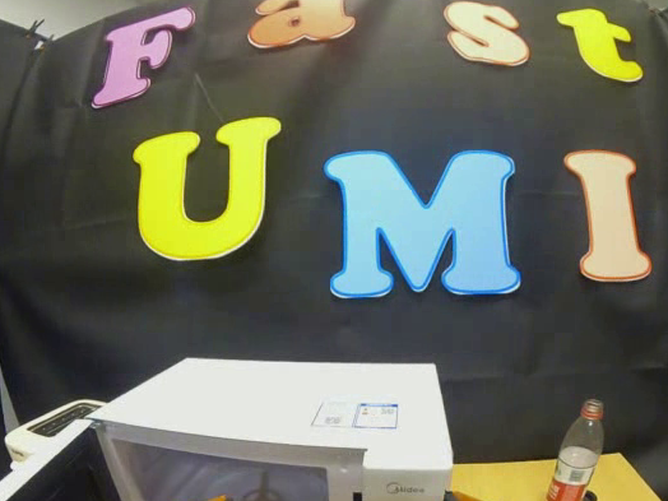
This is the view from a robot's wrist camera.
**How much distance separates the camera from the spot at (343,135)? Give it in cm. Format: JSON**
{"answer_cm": 75.2}

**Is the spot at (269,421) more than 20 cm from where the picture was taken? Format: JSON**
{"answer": true}

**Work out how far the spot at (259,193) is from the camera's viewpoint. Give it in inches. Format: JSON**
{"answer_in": 29.5}

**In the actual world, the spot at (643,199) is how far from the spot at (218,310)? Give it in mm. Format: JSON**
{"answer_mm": 886}

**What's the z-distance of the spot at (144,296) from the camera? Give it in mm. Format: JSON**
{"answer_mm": 762}

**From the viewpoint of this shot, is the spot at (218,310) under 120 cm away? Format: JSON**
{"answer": true}

